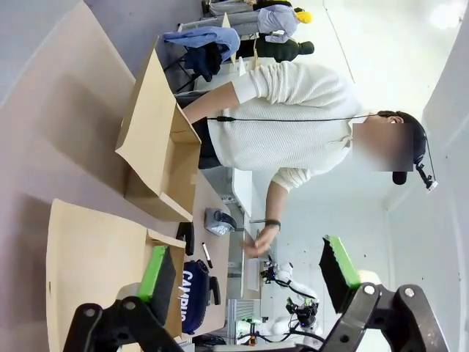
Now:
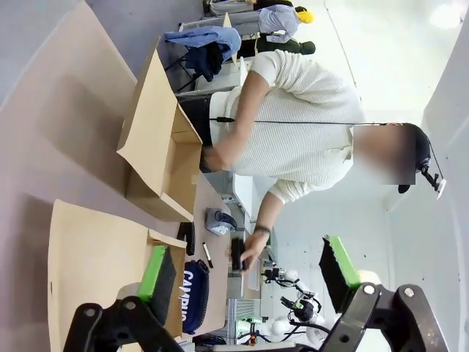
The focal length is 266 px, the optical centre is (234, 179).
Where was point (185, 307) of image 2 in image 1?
[185, 307]
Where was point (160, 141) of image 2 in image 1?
[159, 141]
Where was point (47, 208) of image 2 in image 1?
[46, 208]
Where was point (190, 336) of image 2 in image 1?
[190, 337]
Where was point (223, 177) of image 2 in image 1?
[223, 177]
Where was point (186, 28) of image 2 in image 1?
[185, 28]
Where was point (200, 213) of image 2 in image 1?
[199, 213]
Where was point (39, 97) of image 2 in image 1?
[38, 97]
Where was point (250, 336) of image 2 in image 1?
[251, 337]
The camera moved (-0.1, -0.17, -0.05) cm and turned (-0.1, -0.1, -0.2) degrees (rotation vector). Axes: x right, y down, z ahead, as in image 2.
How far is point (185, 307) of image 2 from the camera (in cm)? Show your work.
Match in image 1: (185, 307)
Lens distortion: too large to triangulate
Estimated depth ≈ 69.2 cm
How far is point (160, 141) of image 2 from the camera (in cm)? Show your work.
Match in image 1: (159, 141)
Lens distortion: small
With the camera's turn undone = (159, 141) rotated by (0.1, 0.1, 0.2) degrees = (160, 140)
Disparity in y = 140 - 141 = -1 px, too small to triangulate
Estimated depth ≈ 48.5 cm
